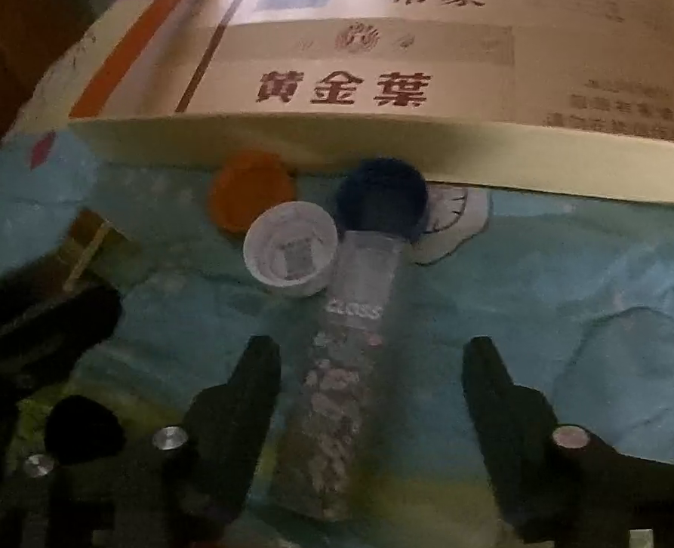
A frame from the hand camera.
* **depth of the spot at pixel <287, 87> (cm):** 19.4
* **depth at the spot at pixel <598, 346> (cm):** 12.1
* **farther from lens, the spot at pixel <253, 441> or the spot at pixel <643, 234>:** spot at pixel <643, 234>
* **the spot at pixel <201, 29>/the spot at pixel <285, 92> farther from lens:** spot at pixel <201, 29>
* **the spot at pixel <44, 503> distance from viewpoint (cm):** 6.3
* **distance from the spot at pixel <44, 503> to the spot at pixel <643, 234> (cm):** 17.5
